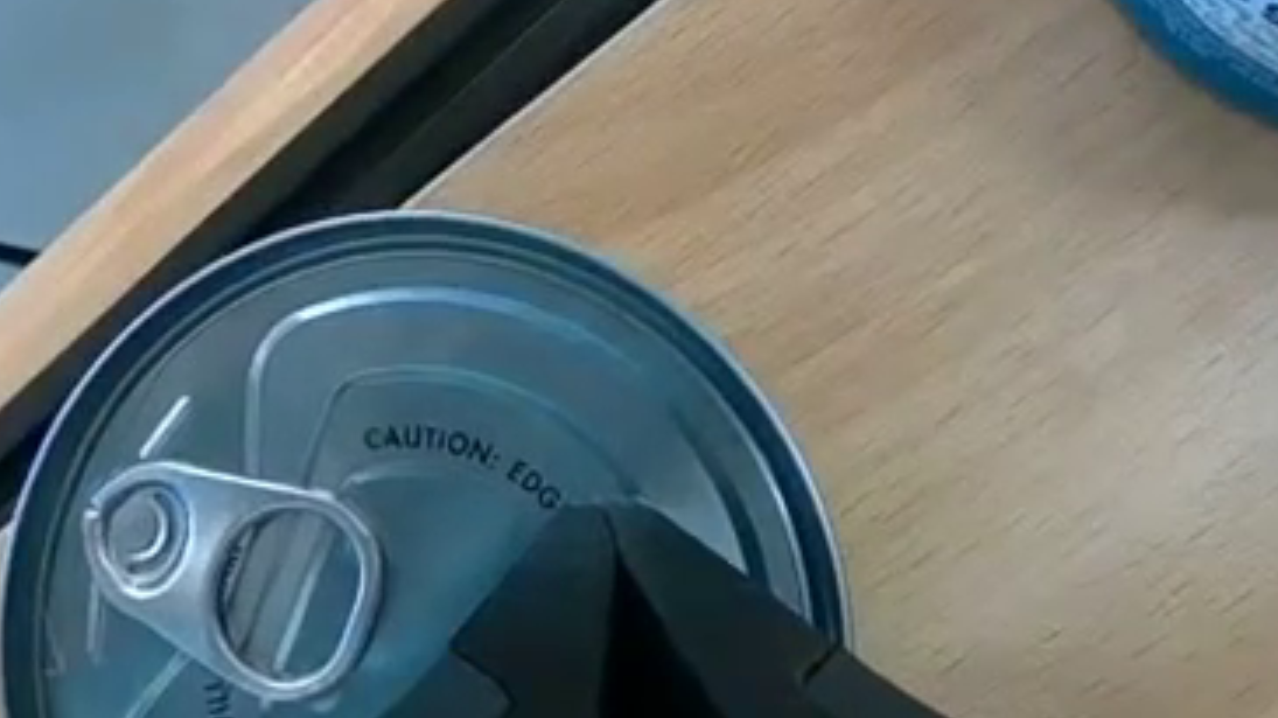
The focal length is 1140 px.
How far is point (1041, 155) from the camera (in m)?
0.130
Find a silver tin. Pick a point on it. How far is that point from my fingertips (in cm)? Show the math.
Where the fingertips would meet: pixel (617, 562), depth ≈ 11.0 cm
Silver tin: pixel (414, 369), depth ≈ 11.8 cm
Ahead = object depth − fingertip depth = 11.8 − 11.0 = 0.8 cm
Right of the fingertips ≈ -2.0 cm
Down from the fingertips ≈ -1.9 cm
Straight-line distance = √(ahead² + right² + down²) = √(0.8² + (-2.0)² + (-1.9)²) = 2.9 cm
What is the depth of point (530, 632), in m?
0.077
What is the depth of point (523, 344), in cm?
11.6
